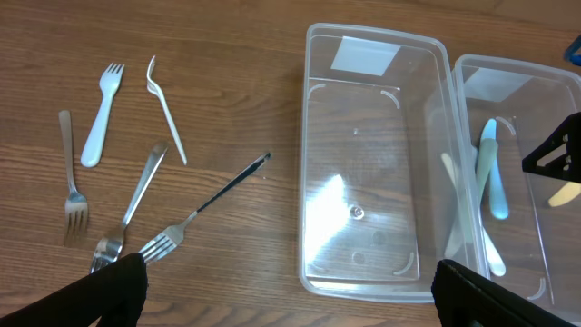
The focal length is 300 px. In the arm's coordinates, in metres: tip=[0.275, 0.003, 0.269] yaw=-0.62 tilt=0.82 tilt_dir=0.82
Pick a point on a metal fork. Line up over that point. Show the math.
Metal fork: pixel (168, 240)
Where the gripper would land: (257, 272)
Gap right in the image ≈ -0.107 m
Gap up in the image ≈ 0.035 m
Image right, in the arm's axes = (cos(yaw), sin(yaw)) = (cos(-0.62), sin(-0.62)) = (0.814, -0.581)
Image up, in the arm's axes = (-sin(yaw), cos(yaw)) = (0.581, 0.814)
Move = gap right × image right + gap up × image up = -0.107 × (0.814, -0.581) + 0.035 × (0.581, 0.814) = (-0.067, 0.091) m
New position = tip + move = (0.275, 0.003) + (-0.067, 0.091) = (0.208, 0.094) m
Distance to move = √((-0.067)² + 0.091²) = 0.113 m
Lined up before the move (within 0.02 m)? 0.113 ≥ 0.02, so no
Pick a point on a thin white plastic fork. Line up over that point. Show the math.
Thin white plastic fork: pixel (154, 89)
Where the gripper would land: (257, 272)
Gap right in the image ≈ -0.156 m
Gap up in the image ≈ 0.240 m
Image right, in the arm's axes = (cos(yaw), sin(yaw)) = (cos(-0.62), sin(-0.62)) = (0.814, -0.581)
Image up, in the arm's axes = (-sin(yaw), cos(yaw)) = (0.581, 0.814)
Move = gap right × image right + gap up × image up = -0.156 × (0.814, -0.581) + 0.240 × (0.581, 0.814) = (0.012, 0.286) m
New position = tip + move = (0.275, 0.003) + (0.012, 0.286) = (0.287, 0.289) m
Distance to move = √(0.012² + 0.286²) = 0.286 m
Lined up before the move (within 0.02 m)? 0.286 ≥ 0.02, so no
